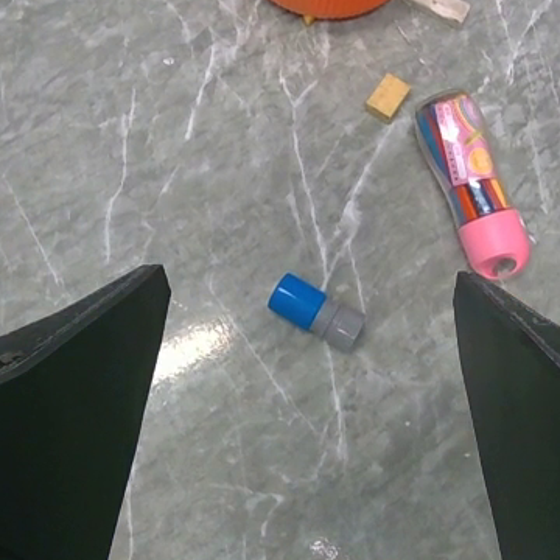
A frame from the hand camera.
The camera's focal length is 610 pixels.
Operator: the blue cap at (296, 299) or the yellow eraser at (389, 94) closer to fingers
Robot: The blue cap
